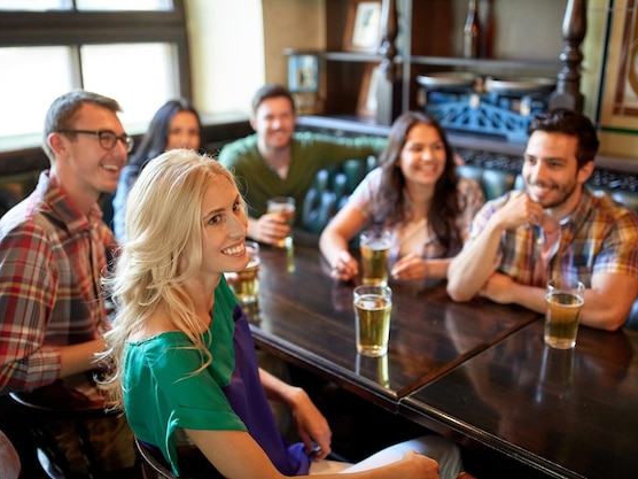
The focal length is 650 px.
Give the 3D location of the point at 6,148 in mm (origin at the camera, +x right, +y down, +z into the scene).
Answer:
(-1329, -385, 2798)

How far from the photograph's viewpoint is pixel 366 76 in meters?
3.77

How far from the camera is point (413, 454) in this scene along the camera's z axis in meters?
1.34

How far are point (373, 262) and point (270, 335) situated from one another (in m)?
0.47

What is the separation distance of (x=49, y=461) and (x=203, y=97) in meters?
2.72

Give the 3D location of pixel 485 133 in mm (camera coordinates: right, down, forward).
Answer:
(760, -480, 2964)

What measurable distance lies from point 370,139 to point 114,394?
2.05 meters

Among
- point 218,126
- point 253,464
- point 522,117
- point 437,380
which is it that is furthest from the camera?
point 218,126

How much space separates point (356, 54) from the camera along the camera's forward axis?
11.5 ft

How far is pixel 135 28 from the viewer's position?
142 inches

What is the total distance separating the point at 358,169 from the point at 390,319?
1406mm

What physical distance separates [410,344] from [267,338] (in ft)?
1.26

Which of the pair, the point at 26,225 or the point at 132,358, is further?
the point at 26,225

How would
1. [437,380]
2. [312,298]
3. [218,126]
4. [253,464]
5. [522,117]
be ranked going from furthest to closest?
[218,126] > [522,117] > [312,298] > [437,380] > [253,464]

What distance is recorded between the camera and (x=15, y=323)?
5.24 feet

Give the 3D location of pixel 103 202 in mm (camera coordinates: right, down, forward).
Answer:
(-977, -167, 2983)

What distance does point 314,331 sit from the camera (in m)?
1.78

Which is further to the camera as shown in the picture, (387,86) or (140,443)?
(387,86)

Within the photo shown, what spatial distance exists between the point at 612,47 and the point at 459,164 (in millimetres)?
746

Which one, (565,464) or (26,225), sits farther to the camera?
(26,225)

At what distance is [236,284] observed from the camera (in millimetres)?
1997

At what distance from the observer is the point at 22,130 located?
3407 mm

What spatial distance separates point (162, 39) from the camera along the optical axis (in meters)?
3.76
